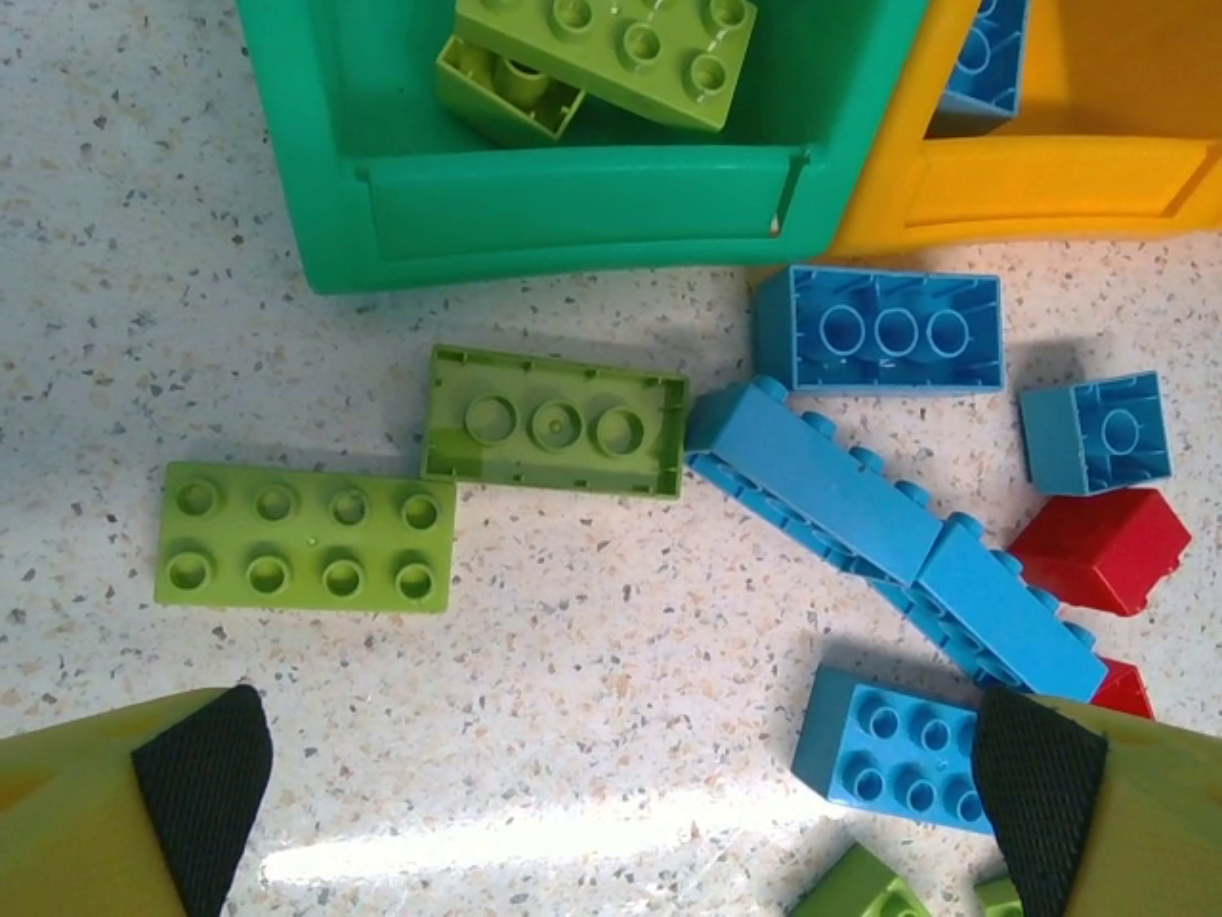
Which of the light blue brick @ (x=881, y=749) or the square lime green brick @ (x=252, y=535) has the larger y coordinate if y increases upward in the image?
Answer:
the square lime green brick
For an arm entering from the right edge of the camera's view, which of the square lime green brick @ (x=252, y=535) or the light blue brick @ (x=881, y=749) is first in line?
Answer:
the light blue brick
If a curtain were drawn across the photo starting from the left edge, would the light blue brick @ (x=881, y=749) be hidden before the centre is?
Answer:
no
